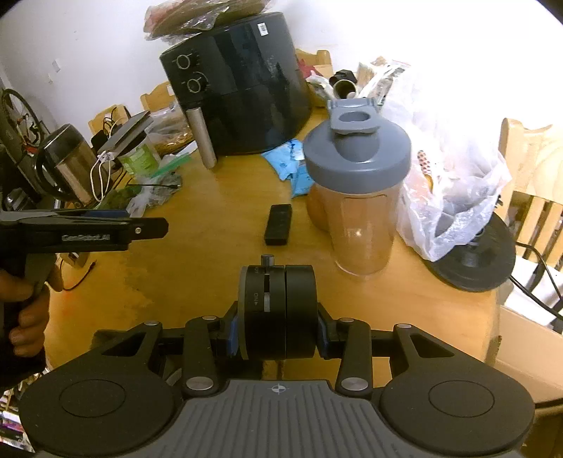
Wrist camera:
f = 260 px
| pixel column 64, row 352 vs pixel column 360, row 69 farther | pixel column 360, row 69 |
| pixel column 296, row 94 vs pixel column 176, row 157 farther | pixel column 176, row 157 |
| pixel column 312, row 333 vs pixel column 327, row 273 farther | pixel column 327, row 273 |
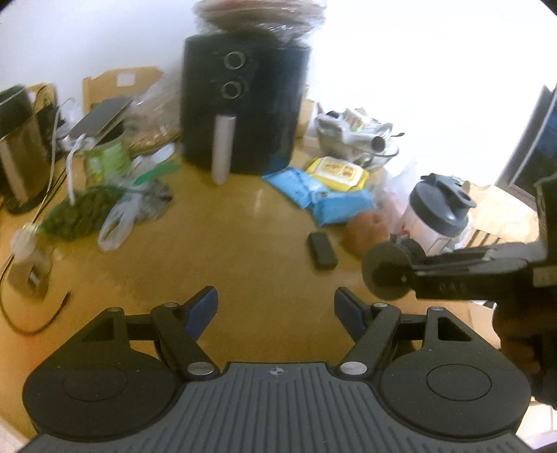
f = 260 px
| pixel column 284, row 145 vs pixel column 394, row 70 farther | pixel column 394, row 70 |
| pixel column 378, row 233 vs pixel column 497, row 216 farther | pixel column 497, row 216 |
| pixel column 197, row 122 vs pixel column 358, row 100 farther | pixel column 358, row 100 |
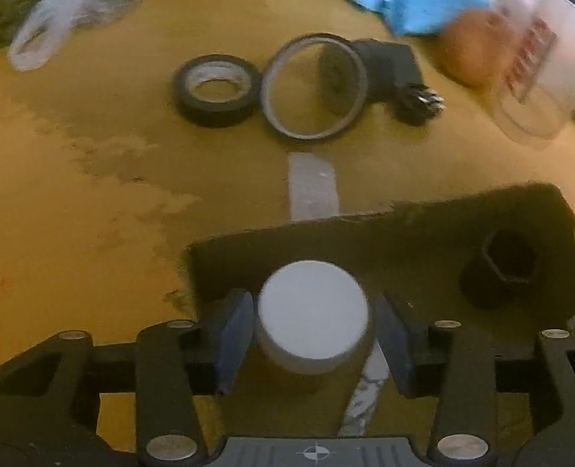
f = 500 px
| pixel column 493, row 352 vs pixel column 90, row 19 farther | pixel column 90, row 19 |
| pixel column 516, row 46 vs pixel column 35, row 217 farther | pixel column 516, row 46 |
| pixel column 368, row 143 vs pixel column 10, row 321 farther | pixel column 368, row 143 |
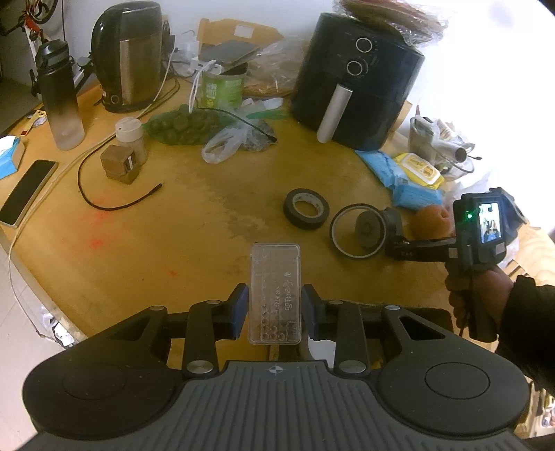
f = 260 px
| pixel column 173, row 204 vs pixel column 150, row 136 farther | pixel column 150, row 136 |
| pixel column 303, row 442 vs pixel column 94, row 236 farther | pixel column 94, row 236 |
| pixel column 330, row 228 vs pixel column 74, row 275 farther | pixel column 330, row 228 |
